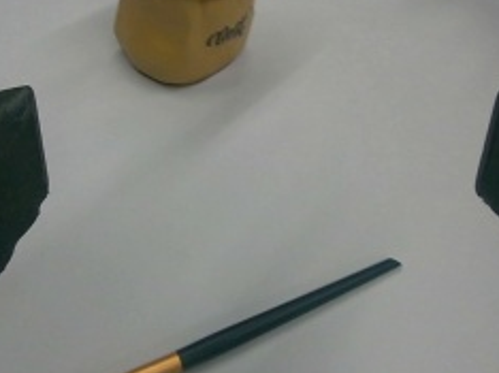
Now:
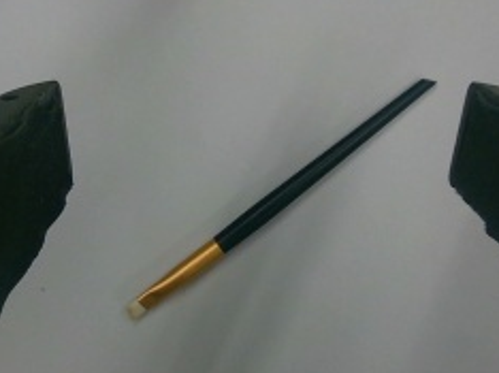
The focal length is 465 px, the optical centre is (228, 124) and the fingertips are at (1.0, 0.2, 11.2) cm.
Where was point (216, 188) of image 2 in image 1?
[190, 305]
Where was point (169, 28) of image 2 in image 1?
[184, 167]
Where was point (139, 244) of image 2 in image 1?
[101, 340]
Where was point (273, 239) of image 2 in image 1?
[235, 368]
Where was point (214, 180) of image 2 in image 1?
[190, 297]
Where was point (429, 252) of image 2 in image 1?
out of view
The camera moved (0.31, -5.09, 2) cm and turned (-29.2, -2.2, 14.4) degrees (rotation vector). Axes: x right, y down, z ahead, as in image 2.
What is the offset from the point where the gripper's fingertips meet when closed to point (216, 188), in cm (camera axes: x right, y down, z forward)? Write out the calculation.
Same point in image 1: (190, 305)
Lens distortion: small
With the camera's turn undone = (190, 305) rotated by (29.2, 2.2, -14.4) degrees = (224, 63)
Parallax in y = 63 - 188 = -125 px
Pixels from centre = 63 - 124 = -61 px
Depth = (focal length · move down - pixels from centre · move ahead) / parallax = (465 · (-5.09) - (-61) · 2) / (-125) = (-2366.85 - (-122)) / (-125) = -2244.85 / (-125) = 18.0 cm
Right of the camera = (x - centre x) · depth / focal length = (216 - 228) · 18.0 / 465 = -0.5 cm
Down from the camera = (y - centre y) · depth / focal length = (188 - 124) · 18.0 / 465 = 2.5 cm
From the fingertips = (right, down, depth) - fingertips = (-0.5, 2.5, 18.0) - (1.0, 0.2, 11.2) = (-1.5, 2.3, 6.8) cm
Between the fingers? no
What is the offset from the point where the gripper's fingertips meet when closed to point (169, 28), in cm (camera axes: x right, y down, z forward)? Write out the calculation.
Same point in image 1: (184, 167)
Lens distortion: small
With the camera's turn undone = (184, 167) rotated by (29.2, 2.2, -14.4) degrees = (180, -71)
Parallax in y = -71 - 28 = -99 px
Pixels from centre = -71 - 124 = -195 px
Depth = (focal length · move down - pixels from centre · move ahead) / parallax = (465 · (-5.09) - (-195) · 2) / (-99) = (-2366.85 - (-390)) / (-99) = -1976.85 / (-99) = 20.0 cm
Right of the camera = (x - centre x) · depth / focal length = (169 - 228) · 20.0 / 465 = -2.5 cm
Down from the camera = (y - centre y) · depth / focal length = (28 - 124) · 20.0 / 465 = -4.1 cm
From the fingertips = (right, down, depth) - fingertips = (-2.5, -4.1, 20.0) - (1.0, 0.2, 11.2) = (-3.5, -4.3, 8.8) cm
Between the fingers? no
